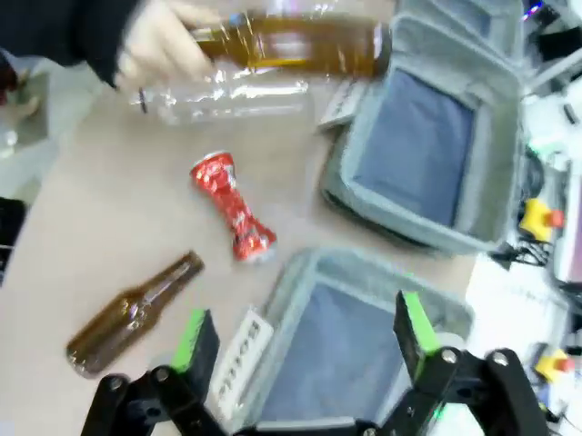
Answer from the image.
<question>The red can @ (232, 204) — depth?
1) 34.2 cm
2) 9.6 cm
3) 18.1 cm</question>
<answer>1)</answer>
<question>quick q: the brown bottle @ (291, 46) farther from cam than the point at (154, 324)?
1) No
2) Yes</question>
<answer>1)</answer>
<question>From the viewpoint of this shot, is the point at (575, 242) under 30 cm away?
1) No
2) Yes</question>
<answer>1)</answer>
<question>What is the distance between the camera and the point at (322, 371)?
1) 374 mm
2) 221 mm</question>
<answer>1)</answer>
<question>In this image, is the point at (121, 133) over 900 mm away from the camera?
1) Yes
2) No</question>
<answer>2)</answer>
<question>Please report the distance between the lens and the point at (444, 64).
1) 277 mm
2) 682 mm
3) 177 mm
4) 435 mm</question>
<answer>4)</answer>
